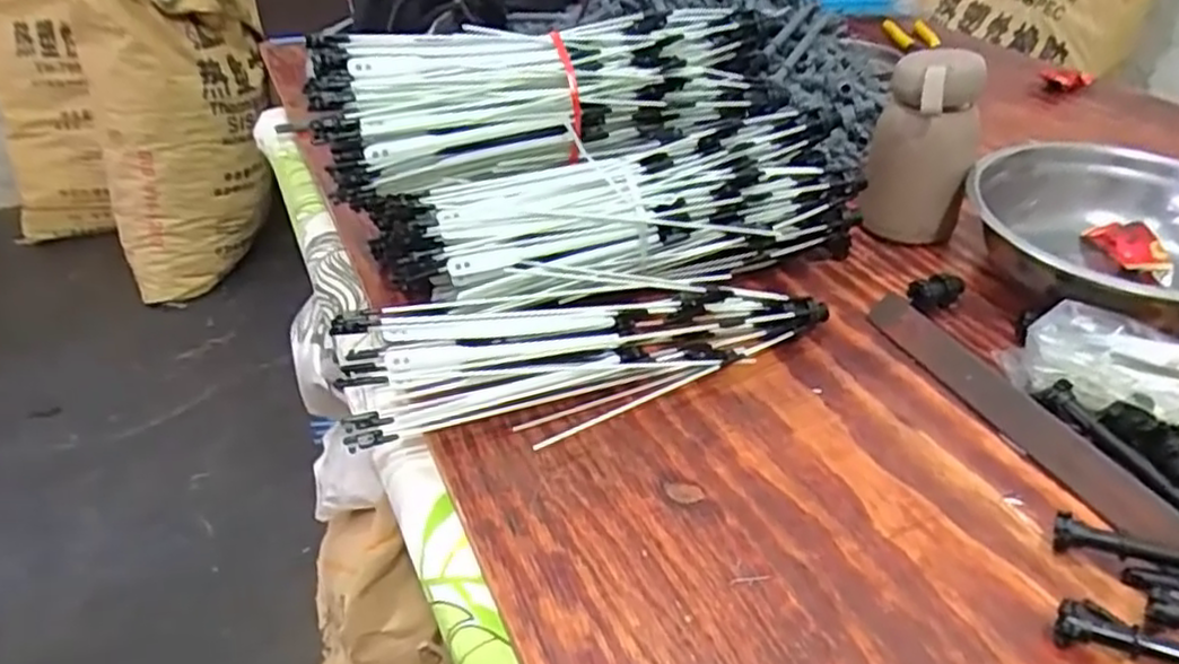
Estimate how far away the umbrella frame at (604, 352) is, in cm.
49.4
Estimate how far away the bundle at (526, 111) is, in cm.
54.6
